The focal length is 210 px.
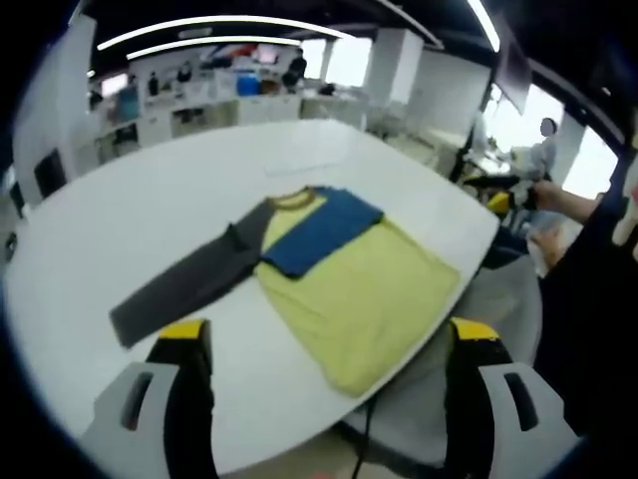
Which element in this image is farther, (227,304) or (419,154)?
(419,154)

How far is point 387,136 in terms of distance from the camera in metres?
3.340

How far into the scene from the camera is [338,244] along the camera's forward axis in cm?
42.9

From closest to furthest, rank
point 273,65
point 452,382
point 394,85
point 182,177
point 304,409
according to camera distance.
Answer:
point 452,382 < point 304,409 < point 182,177 < point 394,85 < point 273,65

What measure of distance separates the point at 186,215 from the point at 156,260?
145 mm

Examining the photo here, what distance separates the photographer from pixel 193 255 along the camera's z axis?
13.52 inches

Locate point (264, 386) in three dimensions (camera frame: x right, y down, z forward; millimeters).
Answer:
(-81, 201, 217)

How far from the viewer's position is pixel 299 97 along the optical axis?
2.220m

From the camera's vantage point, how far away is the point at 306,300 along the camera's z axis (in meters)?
0.325

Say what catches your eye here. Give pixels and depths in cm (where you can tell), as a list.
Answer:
- shirt (349, 289): 35.5 cm
- table (120, 220)

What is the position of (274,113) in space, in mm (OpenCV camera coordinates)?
(-619, -1431, 2184)

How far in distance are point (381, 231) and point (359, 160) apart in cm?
42.8

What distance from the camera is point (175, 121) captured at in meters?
3.144

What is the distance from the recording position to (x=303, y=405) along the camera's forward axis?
20.6 cm

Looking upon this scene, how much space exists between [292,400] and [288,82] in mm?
4016

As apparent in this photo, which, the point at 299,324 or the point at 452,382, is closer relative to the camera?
the point at 452,382

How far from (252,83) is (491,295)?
8.891 feet

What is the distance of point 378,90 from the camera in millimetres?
3695
